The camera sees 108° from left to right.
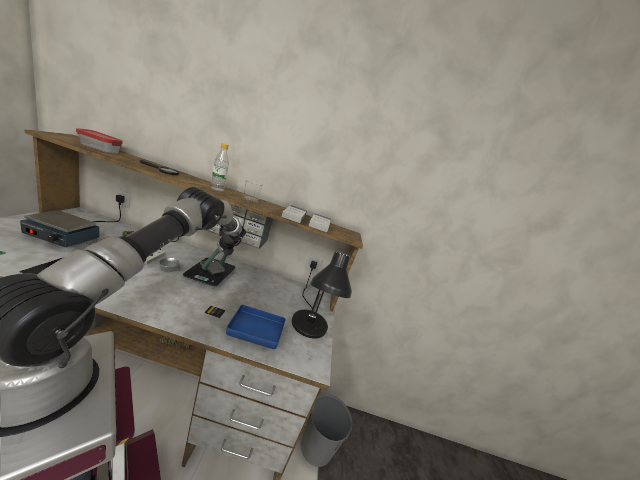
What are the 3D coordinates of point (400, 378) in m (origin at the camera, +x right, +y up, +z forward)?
(0.527, -0.907, 1.529)

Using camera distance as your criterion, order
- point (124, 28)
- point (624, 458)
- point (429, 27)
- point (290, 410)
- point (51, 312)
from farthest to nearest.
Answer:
point (624, 458)
point (124, 28)
point (429, 27)
point (290, 410)
point (51, 312)

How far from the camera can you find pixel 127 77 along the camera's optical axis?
1.121 m

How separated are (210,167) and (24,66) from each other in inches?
37.85

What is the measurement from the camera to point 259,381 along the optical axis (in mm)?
860

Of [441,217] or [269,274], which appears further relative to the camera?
[269,274]

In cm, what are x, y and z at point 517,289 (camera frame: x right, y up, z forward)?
(107.0, -26.8, 126.5)

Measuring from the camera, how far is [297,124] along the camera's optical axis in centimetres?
111.4

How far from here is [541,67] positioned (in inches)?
37.79

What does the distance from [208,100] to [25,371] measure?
3.781 feet

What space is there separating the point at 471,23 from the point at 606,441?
2.598m

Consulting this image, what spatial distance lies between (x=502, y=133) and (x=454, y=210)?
38.0 cm

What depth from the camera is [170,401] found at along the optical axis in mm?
1334

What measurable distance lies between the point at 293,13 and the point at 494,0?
79.5 centimetres

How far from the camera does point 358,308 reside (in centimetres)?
139.6

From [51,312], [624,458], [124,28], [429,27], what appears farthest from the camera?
[624,458]

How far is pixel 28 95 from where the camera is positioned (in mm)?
1163

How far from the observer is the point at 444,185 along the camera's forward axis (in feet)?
3.728

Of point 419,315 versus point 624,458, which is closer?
point 419,315

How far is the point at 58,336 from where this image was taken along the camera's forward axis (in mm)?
386

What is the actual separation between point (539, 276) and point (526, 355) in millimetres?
522

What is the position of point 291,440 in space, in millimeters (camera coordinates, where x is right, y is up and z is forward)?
(-115, -812, 945)

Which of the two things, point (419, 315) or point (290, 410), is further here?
point (419, 315)
